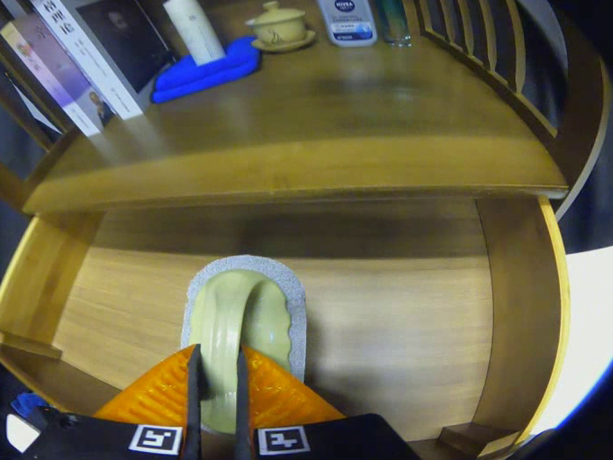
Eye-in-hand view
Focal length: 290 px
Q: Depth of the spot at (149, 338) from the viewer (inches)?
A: About 9.8 in.
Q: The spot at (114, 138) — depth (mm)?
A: It's about 267 mm away.
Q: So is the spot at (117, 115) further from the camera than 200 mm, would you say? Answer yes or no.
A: yes
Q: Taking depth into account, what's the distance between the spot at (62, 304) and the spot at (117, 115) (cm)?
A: They're about 30.1 cm apart.
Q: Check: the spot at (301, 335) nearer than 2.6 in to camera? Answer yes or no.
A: no
